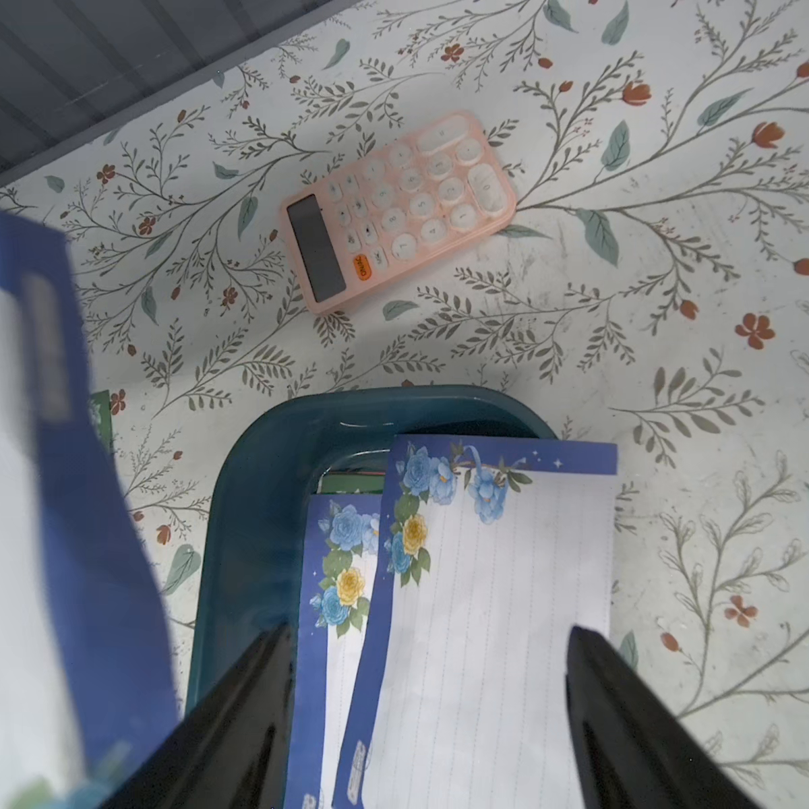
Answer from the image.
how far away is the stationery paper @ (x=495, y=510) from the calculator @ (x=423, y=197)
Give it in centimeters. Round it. 19 cm.
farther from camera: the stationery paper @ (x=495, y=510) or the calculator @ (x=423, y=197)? The calculator.
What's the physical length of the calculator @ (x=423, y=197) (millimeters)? 143 mm.
